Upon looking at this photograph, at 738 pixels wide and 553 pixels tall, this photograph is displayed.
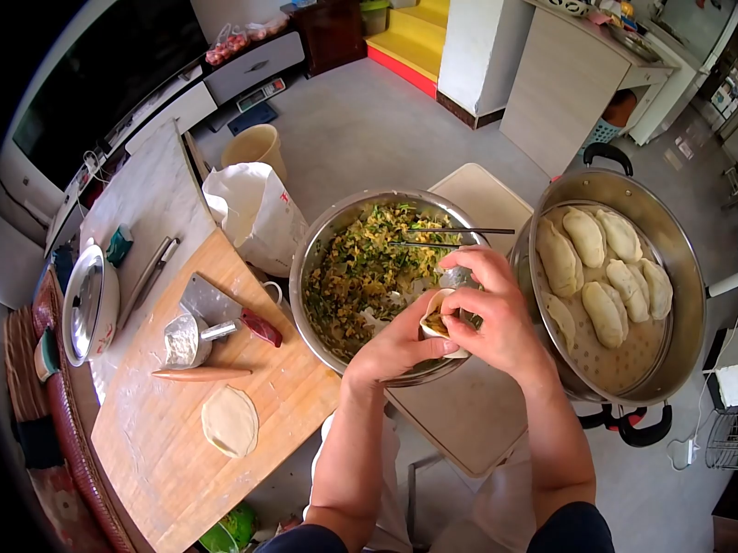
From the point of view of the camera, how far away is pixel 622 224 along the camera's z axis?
0.31m

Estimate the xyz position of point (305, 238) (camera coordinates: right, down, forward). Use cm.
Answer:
(-10.8, -6.5, 47.1)

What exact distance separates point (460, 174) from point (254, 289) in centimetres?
51.9

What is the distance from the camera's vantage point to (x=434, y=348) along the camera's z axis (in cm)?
29.9

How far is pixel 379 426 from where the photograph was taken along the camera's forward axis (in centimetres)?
32.0

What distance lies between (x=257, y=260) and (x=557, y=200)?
71.1 cm

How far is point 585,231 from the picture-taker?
32.3 centimetres

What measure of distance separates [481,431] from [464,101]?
52.85 inches

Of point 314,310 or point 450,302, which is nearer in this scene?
point 450,302

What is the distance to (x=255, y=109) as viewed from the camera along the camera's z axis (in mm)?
1463

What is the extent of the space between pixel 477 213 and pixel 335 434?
48.7 centimetres

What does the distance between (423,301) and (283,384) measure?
0.32 m

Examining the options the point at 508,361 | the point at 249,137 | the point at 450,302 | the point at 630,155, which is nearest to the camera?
the point at 508,361

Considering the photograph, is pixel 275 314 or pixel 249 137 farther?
pixel 249 137

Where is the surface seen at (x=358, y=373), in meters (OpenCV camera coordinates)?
(-0.013, 0.108, 0.306)

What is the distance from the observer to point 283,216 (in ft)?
2.40

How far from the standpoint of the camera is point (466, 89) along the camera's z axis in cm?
105.6

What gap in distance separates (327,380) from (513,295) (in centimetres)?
34.3

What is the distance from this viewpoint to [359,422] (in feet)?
0.99

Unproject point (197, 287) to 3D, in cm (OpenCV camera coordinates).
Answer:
(-39.4, 2.0, 56.3)

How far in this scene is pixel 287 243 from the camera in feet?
2.54

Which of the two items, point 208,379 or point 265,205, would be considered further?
point 265,205

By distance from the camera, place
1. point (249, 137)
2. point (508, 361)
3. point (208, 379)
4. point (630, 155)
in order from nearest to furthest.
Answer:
1. point (508, 361)
2. point (208, 379)
3. point (249, 137)
4. point (630, 155)
